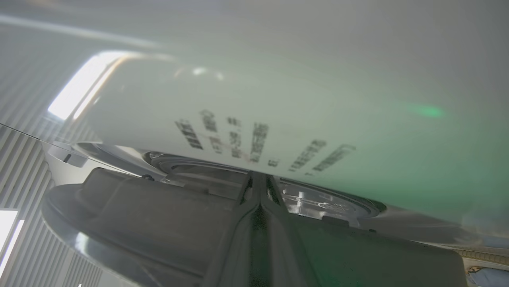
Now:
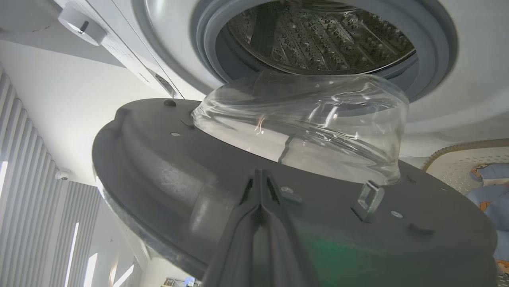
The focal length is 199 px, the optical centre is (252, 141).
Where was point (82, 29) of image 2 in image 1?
[65, 161]
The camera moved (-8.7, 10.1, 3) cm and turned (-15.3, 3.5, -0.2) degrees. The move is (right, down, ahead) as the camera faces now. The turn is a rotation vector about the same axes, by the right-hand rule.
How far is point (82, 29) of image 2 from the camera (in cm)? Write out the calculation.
In image 1: (65, 161)
Lens distortion: too large to triangulate
Depth: about 25.5 cm
